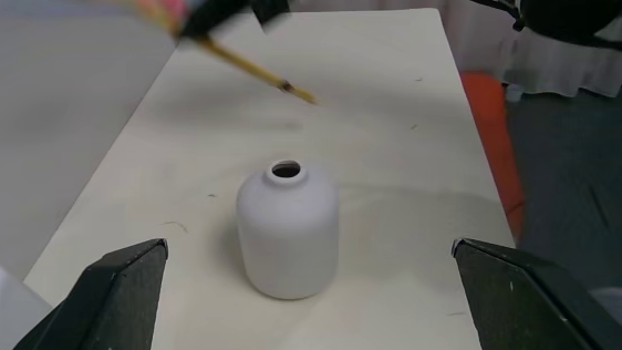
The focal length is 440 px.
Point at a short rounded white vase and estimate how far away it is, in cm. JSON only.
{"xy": [288, 229], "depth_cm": 25.6}
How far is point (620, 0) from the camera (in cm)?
26.2
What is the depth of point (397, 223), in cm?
34.5
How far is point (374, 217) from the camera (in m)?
0.35
